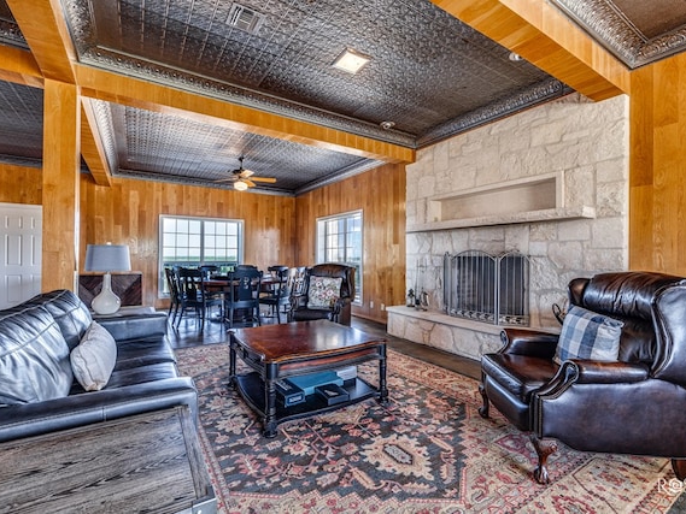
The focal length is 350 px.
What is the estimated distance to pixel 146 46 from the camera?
2858 millimetres

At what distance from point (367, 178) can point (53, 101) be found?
4529 mm

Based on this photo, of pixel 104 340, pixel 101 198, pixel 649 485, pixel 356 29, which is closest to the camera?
pixel 649 485

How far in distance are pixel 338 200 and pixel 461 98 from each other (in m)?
3.61

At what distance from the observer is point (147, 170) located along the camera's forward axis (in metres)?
6.74

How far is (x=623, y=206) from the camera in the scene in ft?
10.1

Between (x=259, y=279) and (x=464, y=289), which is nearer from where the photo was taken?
(x=464, y=289)

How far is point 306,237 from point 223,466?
6.55m

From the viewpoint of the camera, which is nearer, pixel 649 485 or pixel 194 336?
pixel 649 485

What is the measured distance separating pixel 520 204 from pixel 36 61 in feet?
15.3

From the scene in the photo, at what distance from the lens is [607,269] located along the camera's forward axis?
3.16 metres

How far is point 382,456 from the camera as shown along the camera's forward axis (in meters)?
2.02

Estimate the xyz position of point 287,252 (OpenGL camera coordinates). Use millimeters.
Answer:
(-1400, 121, -8708)

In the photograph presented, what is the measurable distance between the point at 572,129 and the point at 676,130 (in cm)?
76

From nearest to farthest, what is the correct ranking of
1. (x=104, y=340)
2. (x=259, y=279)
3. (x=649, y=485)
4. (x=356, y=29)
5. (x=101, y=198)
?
(x=649, y=485) → (x=104, y=340) → (x=356, y=29) → (x=259, y=279) → (x=101, y=198)

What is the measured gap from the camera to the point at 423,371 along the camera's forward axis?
3.46 meters

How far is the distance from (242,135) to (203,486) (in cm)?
472

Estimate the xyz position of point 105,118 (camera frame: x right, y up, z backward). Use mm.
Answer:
(-2966, 1729, -4285)

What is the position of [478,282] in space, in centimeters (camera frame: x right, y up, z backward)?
(162, -30, -422)

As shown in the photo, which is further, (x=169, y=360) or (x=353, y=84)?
(x=353, y=84)

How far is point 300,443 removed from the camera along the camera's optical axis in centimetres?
214

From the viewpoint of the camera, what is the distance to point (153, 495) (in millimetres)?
896

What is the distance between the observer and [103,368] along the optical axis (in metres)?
1.89
